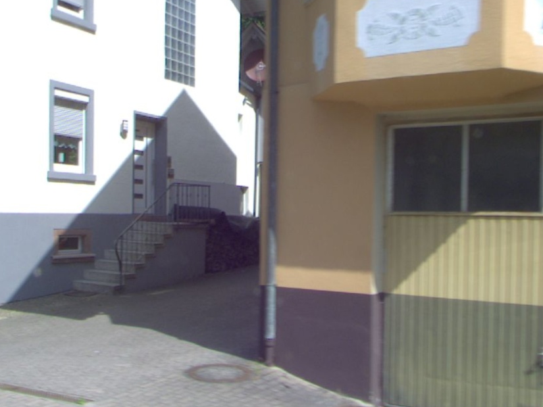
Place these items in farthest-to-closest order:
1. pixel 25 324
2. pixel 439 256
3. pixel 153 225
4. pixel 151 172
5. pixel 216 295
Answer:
pixel 151 172, pixel 153 225, pixel 216 295, pixel 25 324, pixel 439 256

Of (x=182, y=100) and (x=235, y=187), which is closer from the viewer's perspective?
(x=182, y=100)

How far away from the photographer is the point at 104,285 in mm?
12139

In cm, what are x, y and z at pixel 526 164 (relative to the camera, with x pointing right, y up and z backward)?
(237, 34, -619)

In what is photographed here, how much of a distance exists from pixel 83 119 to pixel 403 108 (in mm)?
8356

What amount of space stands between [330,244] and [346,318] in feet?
2.49

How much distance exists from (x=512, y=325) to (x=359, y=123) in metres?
2.38

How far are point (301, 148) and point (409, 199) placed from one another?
48.7 inches

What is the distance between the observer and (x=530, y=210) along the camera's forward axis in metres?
6.15

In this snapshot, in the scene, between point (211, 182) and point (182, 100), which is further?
point (211, 182)

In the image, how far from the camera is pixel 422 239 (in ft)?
21.7

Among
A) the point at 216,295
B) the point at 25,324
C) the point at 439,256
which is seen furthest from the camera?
the point at 216,295

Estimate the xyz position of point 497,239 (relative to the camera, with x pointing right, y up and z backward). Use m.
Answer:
(2.16, -0.33, -6.29)

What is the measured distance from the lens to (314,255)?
22.7 feet

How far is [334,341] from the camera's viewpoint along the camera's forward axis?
6730 millimetres

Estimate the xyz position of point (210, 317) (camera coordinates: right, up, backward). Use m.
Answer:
(-0.94, -1.71, -9.89)

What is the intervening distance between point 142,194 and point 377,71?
9.65 meters

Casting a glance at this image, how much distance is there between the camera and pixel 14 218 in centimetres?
1127

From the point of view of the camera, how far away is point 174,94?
15.5 metres

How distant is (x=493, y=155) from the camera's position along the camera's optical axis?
6.35 m

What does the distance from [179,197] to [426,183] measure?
9776 mm

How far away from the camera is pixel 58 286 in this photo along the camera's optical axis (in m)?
12.2

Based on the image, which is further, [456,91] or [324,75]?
[324,75]
